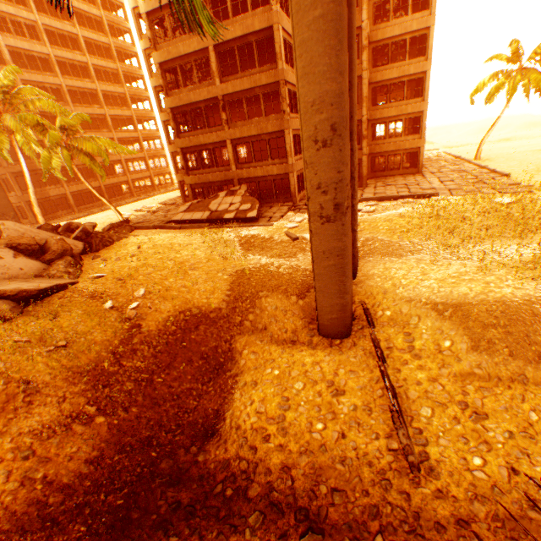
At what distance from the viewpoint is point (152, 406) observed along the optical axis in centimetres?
751

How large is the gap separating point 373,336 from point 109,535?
25.0 feet

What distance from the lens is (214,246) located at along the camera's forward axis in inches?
598

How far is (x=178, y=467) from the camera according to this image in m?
6.55

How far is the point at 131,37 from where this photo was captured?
42.2m

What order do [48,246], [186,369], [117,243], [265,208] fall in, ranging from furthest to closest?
[265,208], [117,243], [48,246], [186,369]

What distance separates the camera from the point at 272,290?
11.5 m

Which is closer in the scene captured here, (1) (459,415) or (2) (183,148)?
(1) (459,415)

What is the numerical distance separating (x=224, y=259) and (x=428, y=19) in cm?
2628

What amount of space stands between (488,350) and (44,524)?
10942 millimetres

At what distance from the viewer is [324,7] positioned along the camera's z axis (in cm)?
586

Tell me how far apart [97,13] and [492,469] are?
189 feet

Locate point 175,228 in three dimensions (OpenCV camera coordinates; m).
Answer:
(-7.27, -3.20, 20.69)

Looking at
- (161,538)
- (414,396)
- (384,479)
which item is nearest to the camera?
(161,538)

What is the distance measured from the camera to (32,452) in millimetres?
5645

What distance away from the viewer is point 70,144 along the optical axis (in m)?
18.4

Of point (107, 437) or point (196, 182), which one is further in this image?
point (196, 182)

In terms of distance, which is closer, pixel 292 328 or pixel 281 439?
pixel 281 439

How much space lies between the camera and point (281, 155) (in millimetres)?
35188

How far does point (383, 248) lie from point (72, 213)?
124ft

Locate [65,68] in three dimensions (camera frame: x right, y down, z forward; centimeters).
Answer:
(-2832, -2786, 3738)

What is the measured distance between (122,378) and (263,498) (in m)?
4.84

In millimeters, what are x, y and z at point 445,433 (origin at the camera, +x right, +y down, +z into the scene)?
(4106, 3828, 6363)
